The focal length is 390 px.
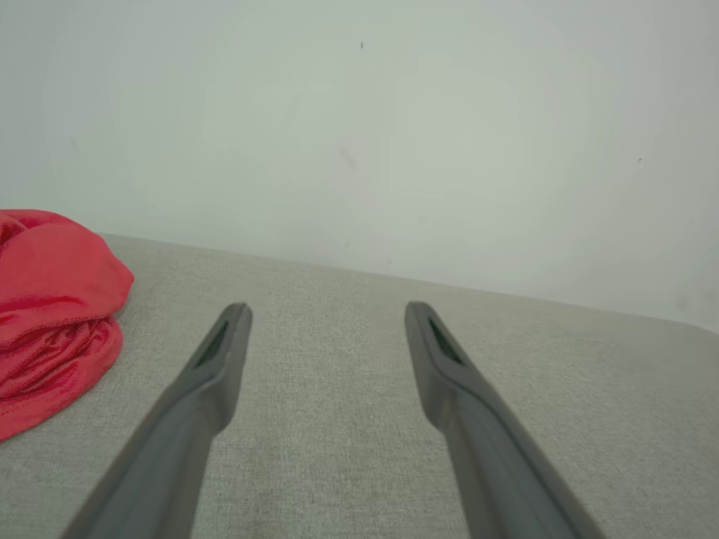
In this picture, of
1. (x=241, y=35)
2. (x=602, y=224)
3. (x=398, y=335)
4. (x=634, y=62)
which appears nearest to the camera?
(x=398, y=335)

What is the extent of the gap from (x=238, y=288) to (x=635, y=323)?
20.59 inches

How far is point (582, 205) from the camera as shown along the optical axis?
79.9cm

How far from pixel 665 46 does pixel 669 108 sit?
11.0cm

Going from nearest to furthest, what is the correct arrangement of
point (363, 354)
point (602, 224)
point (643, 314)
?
point (363, 354) → point (602, 224) → point (643, 314)

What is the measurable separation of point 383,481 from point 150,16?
25.23 inches

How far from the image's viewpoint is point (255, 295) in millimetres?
337

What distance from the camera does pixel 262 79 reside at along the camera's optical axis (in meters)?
0.581

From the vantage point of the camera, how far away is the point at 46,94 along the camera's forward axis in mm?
522

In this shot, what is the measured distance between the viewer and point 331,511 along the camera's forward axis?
18.4 cm

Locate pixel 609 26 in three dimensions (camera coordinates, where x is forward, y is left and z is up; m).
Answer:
(0.659, -0.403, 0.393)

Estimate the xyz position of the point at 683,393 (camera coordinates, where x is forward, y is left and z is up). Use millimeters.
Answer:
(387, -311, -120)

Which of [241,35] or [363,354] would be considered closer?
[363,354]

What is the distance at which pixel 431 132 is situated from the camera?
0.673 m

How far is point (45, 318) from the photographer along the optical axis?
188mm

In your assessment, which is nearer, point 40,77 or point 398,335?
point 398,335

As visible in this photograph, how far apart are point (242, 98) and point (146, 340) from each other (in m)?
0.462

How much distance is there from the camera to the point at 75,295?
209mm

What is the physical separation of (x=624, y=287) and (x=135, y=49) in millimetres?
1064

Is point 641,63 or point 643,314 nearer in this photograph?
point 641,63

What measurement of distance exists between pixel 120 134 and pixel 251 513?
0.607 metres

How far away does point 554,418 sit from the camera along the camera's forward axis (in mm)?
291

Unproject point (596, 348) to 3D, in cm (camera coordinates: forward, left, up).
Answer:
(42.0, -24.5, -8.3)
